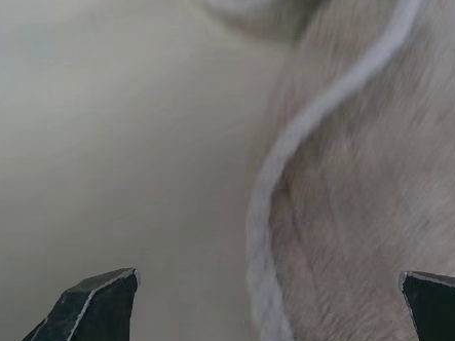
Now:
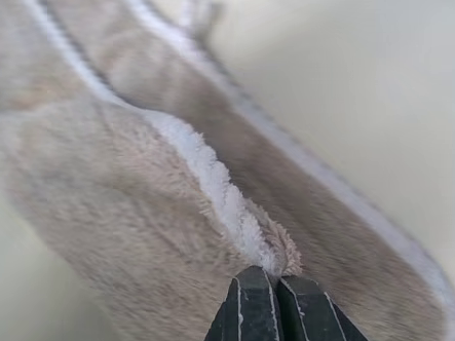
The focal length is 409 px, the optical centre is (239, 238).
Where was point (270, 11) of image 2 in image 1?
out of view
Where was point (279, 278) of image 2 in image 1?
on the gripper
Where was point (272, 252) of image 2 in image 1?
moved
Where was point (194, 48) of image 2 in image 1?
out of view
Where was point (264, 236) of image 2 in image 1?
moved
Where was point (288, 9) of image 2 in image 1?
out of view
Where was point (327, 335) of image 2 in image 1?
on the gripper
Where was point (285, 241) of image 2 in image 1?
moved
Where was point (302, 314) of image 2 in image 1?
on the gripper
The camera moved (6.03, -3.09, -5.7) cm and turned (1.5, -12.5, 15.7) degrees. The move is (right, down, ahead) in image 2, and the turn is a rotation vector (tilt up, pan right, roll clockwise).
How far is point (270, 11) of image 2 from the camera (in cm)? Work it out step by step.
Match in image 1: out of view, so can't triangulate
Estimated depth ≈ 21.2 cm
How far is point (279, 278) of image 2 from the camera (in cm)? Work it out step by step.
Match in image 1: it moves with the camera, so can't triangulate
Estimated depth ≈ 8.9 cm
